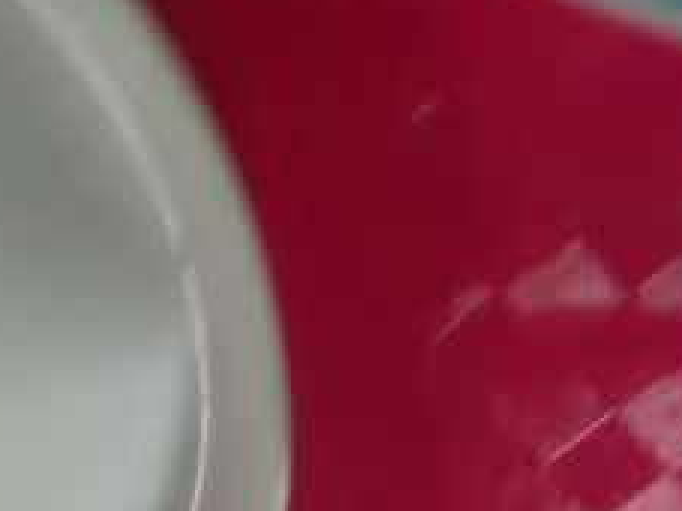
How much distance separates the camera from the spot at pixel x=97, y=320?
A: 83 mm
B: 141 mm
B
Based on this photo, what's the distance between the spot at pixel x=94, y=193 and the spot at pixel x=337, y=419?
A: 25 mm
B: 49 mm
B
how far away is the spot at pixel x=19, y=97 from the camera in this shot
A: 31 mm
B: 15 mm
C: 64 mm
D: 135 mm
D
Guess how far the spot at pixel x=7, y=220 is from the lens.
A: 138 mm
B: 215 mm
A
Could you check if the spot at pixel x=368, y=76 is closer to the camera than 200 mm?
A: Yes
B: No
A
What is the depth value of the spot at pixel x=337, y=419?
A: 75 mm
B: 145 mm
B
